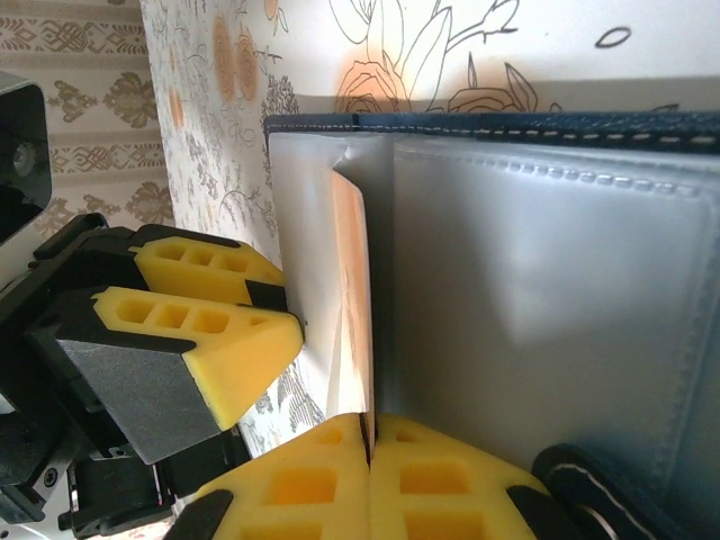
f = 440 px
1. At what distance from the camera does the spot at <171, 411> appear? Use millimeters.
Somewhere near 135 mm.
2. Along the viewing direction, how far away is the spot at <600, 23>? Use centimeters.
Roughly 5.6 cm from the viewpoint.
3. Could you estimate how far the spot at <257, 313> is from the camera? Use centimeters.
14.5 cm from the camera.
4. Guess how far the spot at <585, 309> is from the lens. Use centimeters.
The camera is 6.4 cm from the spot at <585, 309>.
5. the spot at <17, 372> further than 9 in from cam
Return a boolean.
False
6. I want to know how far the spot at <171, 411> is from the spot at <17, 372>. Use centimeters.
~4.4 cm
